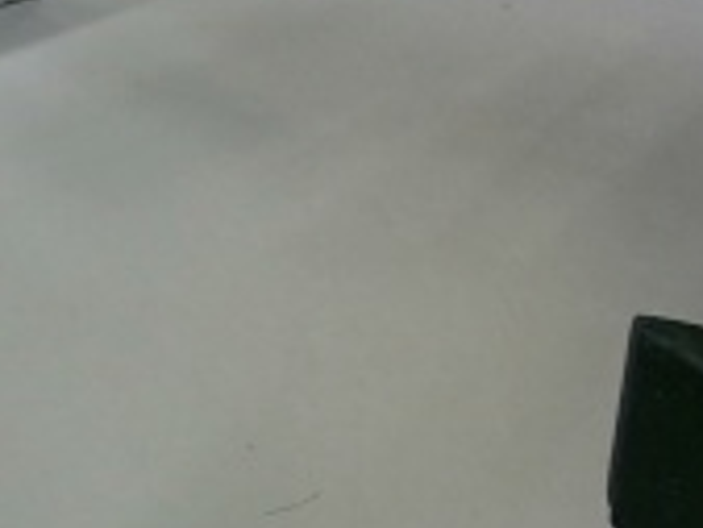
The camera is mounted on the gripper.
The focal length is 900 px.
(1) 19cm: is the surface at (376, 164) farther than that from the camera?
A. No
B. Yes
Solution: B
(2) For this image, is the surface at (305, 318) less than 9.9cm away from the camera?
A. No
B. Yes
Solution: A
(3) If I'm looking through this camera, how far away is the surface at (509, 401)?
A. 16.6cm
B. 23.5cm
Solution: B
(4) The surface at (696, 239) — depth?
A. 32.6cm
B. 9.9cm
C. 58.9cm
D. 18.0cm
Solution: A
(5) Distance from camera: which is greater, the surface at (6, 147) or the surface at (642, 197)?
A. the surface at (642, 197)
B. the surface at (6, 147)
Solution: A
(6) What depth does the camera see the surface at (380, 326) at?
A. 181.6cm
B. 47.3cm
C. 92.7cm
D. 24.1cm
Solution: D
